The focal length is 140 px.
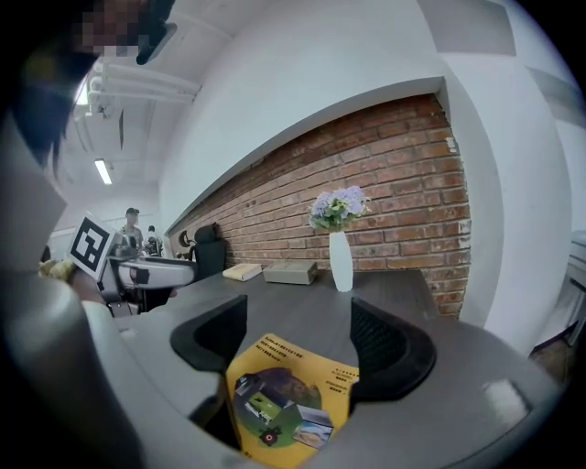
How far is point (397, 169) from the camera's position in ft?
1.417

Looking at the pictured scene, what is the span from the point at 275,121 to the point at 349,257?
653 millimetres

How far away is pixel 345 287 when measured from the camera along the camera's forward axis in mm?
447

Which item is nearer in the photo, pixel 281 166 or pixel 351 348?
pixel 351 348

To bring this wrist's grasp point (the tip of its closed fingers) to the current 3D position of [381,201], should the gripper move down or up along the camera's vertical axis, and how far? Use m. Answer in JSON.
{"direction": "up", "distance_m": 0.168}

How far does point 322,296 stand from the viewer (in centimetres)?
45.5

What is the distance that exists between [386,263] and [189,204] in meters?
1.806

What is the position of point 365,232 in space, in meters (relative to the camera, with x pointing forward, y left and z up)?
(0.543, -0.293, -0.004)

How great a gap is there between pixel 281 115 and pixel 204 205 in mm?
1292

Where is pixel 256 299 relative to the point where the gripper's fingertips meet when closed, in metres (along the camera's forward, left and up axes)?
(0.400, 0.148, -0.221)

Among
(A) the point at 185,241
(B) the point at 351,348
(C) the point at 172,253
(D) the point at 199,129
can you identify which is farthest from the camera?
(C) the point at 172,253

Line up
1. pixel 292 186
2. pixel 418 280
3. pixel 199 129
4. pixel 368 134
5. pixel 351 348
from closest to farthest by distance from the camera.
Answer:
pixel 351 348 → pixel 418 280 → pixel 368 134 → pixel 292 186 → pixel 199 129

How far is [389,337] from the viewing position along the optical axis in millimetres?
47

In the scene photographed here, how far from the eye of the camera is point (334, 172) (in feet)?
1.876

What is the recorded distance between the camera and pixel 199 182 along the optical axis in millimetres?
1072

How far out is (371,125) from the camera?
0.444 m

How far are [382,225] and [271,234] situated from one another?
602 mm

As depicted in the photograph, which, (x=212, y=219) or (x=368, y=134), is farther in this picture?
(x=212, y=219)

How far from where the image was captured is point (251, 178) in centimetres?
86.4

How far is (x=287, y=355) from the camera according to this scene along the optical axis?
23.7 centimetres

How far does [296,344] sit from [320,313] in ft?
0.405

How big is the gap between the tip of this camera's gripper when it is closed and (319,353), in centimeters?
24.6

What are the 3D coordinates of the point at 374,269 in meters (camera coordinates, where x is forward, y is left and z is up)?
(0.539, -0.342, -0.167)

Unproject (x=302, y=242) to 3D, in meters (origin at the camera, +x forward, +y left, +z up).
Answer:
(0.725, -0.036, -0.059)

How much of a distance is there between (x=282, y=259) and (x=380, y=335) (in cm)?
79.2

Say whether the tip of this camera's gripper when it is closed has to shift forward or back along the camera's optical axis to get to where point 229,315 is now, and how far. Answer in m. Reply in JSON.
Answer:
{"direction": "back", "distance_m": 0.040}

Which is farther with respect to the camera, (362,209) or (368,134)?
(368,134)
